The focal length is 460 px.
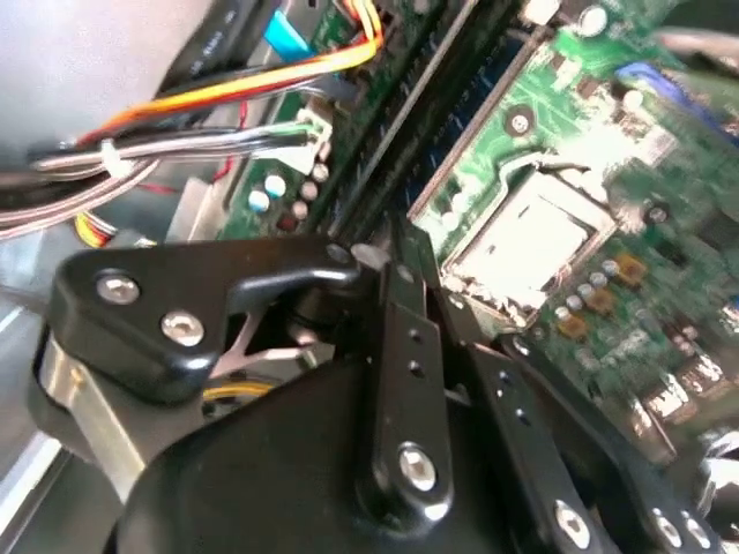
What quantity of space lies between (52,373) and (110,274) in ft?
0.059

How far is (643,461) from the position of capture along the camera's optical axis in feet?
0.316

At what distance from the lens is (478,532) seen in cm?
6.8

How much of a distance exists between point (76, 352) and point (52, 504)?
7.01 inches

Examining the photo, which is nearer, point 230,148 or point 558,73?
point 230,148

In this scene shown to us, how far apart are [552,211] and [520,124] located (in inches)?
1.53

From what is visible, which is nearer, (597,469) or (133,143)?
(597,469)

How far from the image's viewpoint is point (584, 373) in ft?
0.791

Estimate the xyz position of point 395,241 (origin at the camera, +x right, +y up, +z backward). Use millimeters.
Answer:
(9, 10, -144)

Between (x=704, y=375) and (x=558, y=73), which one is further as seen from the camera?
(x=704, y=375)

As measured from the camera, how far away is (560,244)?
0.634 ft

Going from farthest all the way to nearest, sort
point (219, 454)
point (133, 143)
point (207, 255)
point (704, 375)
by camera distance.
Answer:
1. point (704, 375)
2. point (133, 143)
3. point (207, 255)
4. point (219, 454)

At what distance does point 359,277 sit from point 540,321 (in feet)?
0.445

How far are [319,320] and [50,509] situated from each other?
17.2 cm

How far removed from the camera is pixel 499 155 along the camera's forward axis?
17.7 cm

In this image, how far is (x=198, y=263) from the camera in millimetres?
88

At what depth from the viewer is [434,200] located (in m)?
0.187

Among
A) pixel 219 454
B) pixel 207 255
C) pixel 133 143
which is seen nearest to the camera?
pixel 219 454

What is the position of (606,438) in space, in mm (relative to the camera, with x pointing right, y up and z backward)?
(52, -36, -99)

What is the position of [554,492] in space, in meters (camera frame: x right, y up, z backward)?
(0.029, -0.034, -0.071)

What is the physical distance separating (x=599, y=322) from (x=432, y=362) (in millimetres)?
166

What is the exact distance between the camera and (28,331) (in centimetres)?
14.4

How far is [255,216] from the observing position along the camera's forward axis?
193mm
